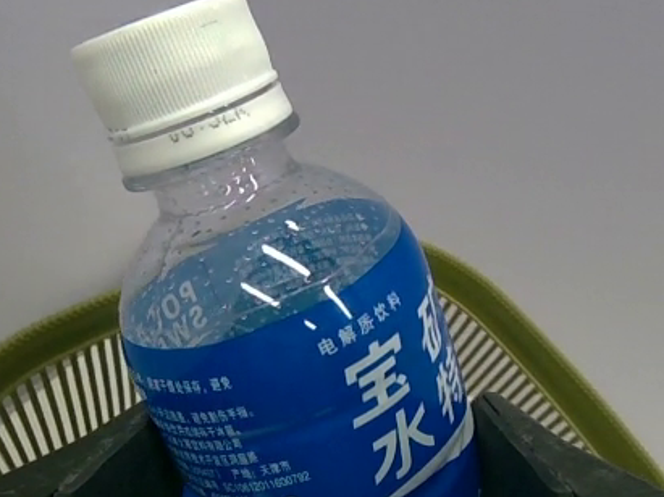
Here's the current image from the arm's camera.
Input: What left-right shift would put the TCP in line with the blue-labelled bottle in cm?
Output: 0.5 centimetres left
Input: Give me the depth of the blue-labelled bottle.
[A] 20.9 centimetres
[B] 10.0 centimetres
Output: B
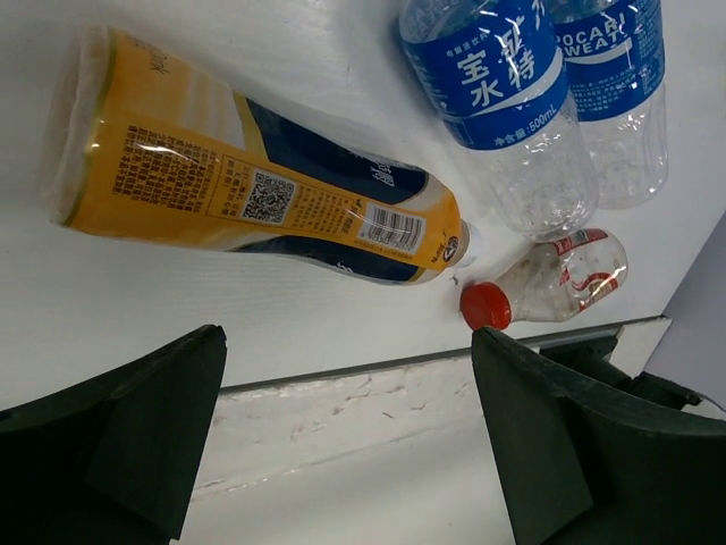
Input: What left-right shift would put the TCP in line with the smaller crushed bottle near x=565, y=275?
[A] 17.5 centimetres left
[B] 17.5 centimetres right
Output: B
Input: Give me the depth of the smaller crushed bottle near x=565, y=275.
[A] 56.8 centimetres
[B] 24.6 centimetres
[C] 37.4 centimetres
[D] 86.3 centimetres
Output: C
